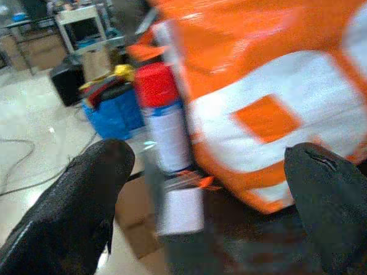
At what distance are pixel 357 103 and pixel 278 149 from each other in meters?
0.103

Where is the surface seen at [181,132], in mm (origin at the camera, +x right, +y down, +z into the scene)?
(-3, -8, 378)

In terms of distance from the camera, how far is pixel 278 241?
31.3cm

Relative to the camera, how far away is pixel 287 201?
0.325m

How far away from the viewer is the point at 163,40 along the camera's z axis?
10.06 inches

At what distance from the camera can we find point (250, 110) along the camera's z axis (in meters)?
0.253

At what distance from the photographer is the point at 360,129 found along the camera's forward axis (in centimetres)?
30.0

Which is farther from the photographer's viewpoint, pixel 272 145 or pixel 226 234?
pixel 226 234

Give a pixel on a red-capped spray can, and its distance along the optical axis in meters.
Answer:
(162, 122), 0.365 meters

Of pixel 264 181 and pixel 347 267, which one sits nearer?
pixel 347 267

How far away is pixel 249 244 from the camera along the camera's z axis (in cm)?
31.9

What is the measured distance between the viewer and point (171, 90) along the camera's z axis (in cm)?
33.7

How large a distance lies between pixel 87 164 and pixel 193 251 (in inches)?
11.66

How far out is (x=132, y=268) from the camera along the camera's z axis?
2.763 ft

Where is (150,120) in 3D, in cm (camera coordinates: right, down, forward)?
(-4.8, -2.5, 36.6)

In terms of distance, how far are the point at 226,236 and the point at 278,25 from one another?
0.261 metres

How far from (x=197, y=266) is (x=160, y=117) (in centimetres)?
20.3

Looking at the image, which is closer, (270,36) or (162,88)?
(270,36)
